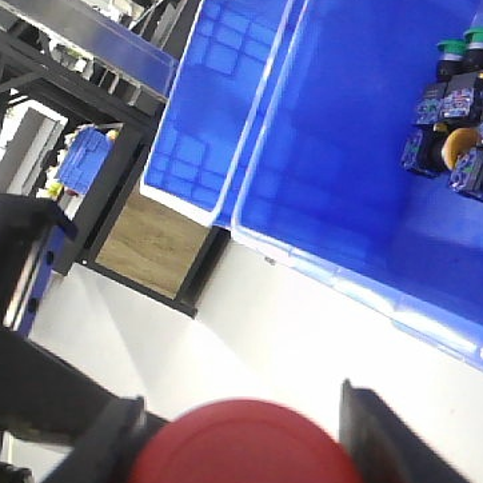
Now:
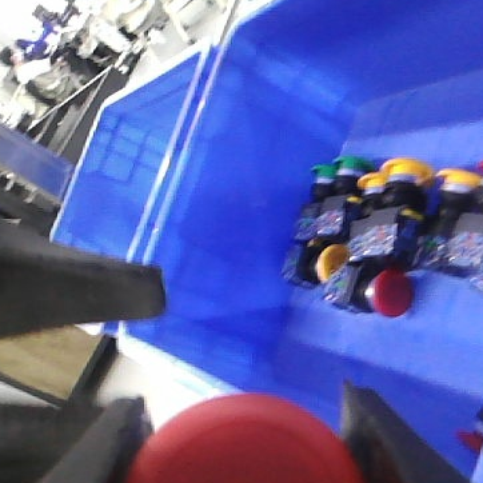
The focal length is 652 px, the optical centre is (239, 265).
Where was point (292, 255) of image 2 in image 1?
[414, 141]
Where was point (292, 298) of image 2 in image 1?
[413, 187]
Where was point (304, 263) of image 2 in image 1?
[427, 150]
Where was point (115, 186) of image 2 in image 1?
[219, 79]
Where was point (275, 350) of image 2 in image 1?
[392, 243]
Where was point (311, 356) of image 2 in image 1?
[432, 249]
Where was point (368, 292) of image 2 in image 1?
out of view
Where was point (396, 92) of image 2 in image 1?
out of view
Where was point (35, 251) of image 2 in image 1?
moved
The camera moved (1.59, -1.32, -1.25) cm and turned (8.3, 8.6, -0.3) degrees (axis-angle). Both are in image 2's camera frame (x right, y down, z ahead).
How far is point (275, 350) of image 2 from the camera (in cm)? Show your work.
Same point in image 1: (392, 243)
Lens distortion: small
With the camera's turn undone = (392, 243) rotated by (-8.3, -8.6, 0.3) degrees = (292, 338)
Disparity in x = 292 − 275 = 17 px
Pixels from centre = 292 − 239 = 53 px
Depth = (focal length × move right − pixels from centre × move ahead) ÷ disparity = (652 × 1.59 − 53 × (-1.25)) ÷ 17 = (1036.68 − (-66.25)) ÷ 17 = 1102.93 ÷ 17 = 64.9 cm
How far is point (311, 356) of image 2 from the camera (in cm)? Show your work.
Same point in image 1: (432, 249)
Lens distortion: small
With the camera's turn undone = (432, 249) rotated by (-8.3, -8.6, 0.3) degrees = (330, 344)
Disparity in x = 330 − 311 = 19 px
Pixels from centre = 330 − 239 = 91 px
Depth = (focal length × move right − pixels from centre × move ahead) ÷ disparity = (652 × 1.59 − 91 × (-1.25)) ÷ 19 = (1036.68 − (-113.75)) ÷ 19 = 1150.43 ÷ 19 = 60.5 cm
